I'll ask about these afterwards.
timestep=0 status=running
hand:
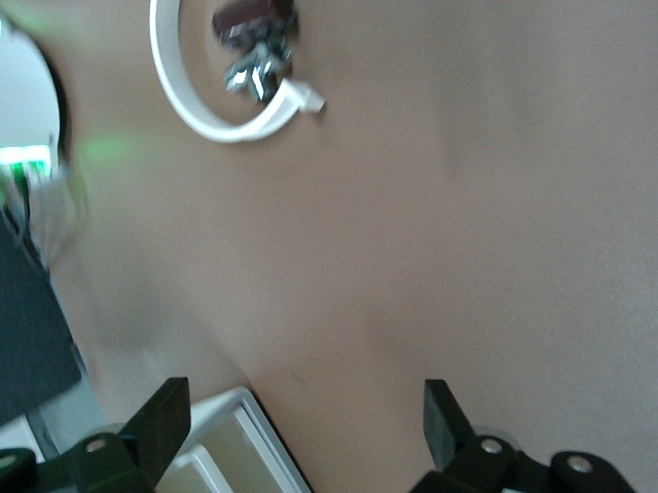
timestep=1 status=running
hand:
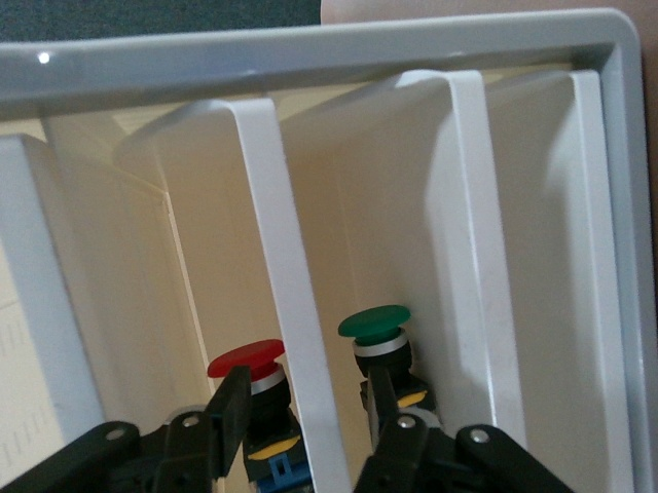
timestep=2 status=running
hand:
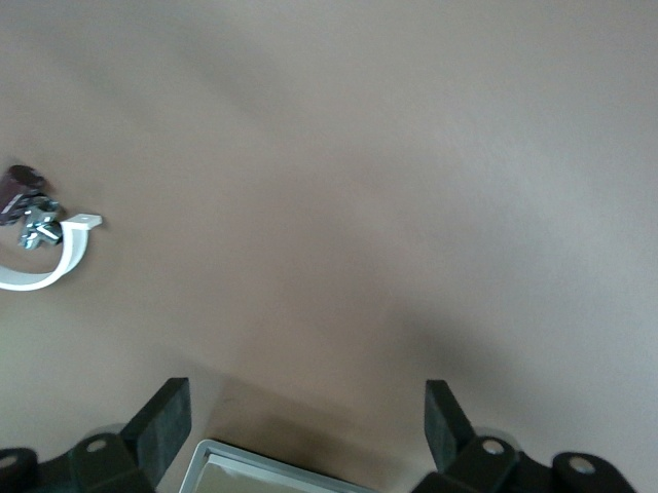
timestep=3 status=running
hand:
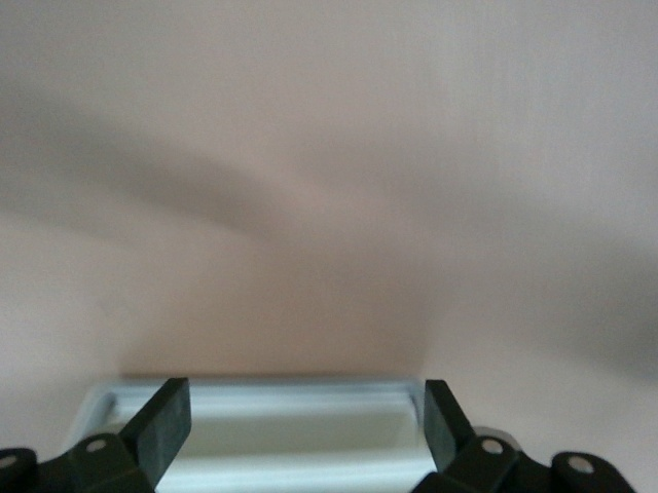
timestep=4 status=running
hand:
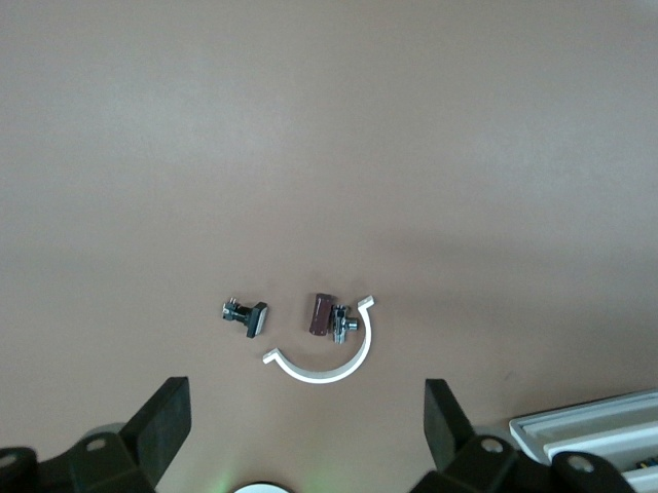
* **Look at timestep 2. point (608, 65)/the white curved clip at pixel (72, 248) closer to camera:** point (608, 65)
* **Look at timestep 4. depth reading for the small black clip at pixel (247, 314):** 61.4 cm
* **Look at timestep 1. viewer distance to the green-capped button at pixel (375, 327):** 20.1 cm
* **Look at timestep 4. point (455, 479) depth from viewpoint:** 8.8 cm
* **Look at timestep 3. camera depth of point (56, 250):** 27.0 cm
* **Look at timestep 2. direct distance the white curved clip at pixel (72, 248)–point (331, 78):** 30.5 cm
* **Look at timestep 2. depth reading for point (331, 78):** 33.8 cm
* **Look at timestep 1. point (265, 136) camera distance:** 11.4 cm
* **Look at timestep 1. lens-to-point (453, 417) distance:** 17.8 cm
